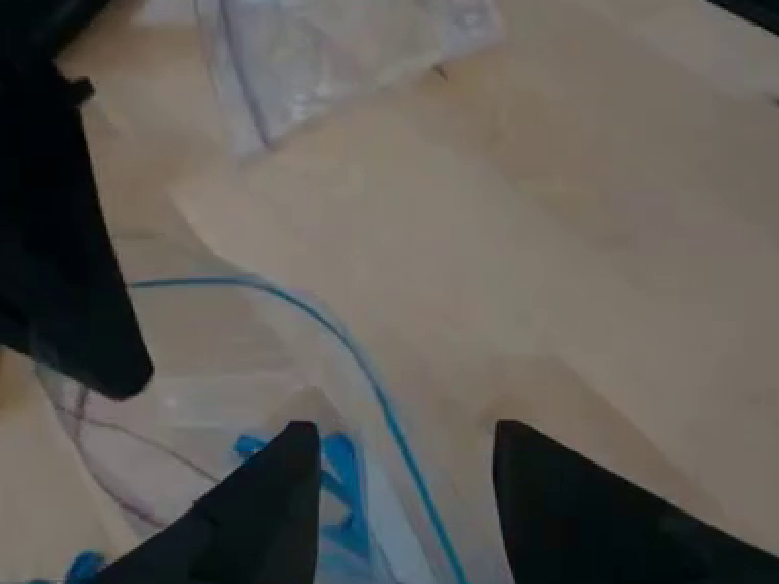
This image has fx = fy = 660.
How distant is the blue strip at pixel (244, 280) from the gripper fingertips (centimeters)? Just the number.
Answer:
24.8
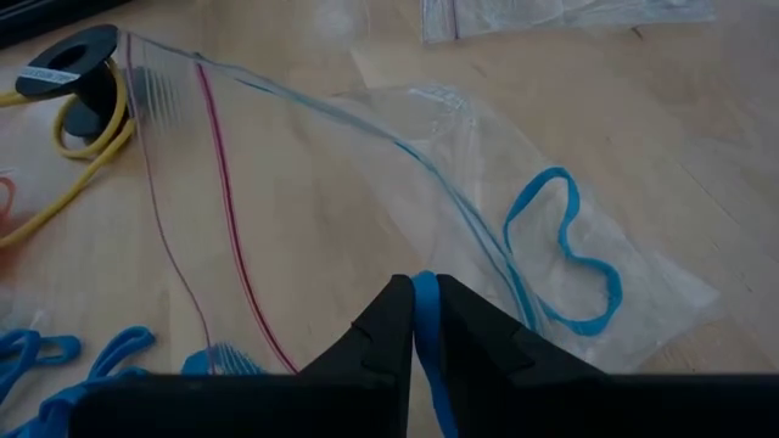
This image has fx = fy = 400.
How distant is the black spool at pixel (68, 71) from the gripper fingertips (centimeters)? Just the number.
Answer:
25.5
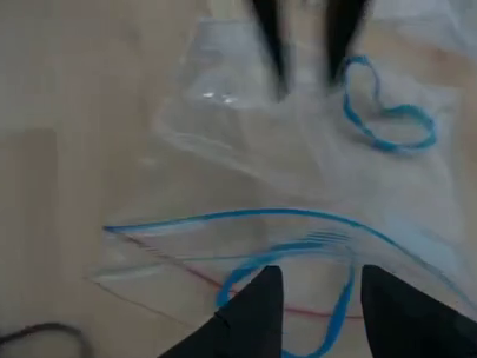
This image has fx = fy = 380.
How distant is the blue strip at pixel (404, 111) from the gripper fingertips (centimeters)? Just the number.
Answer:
15.8
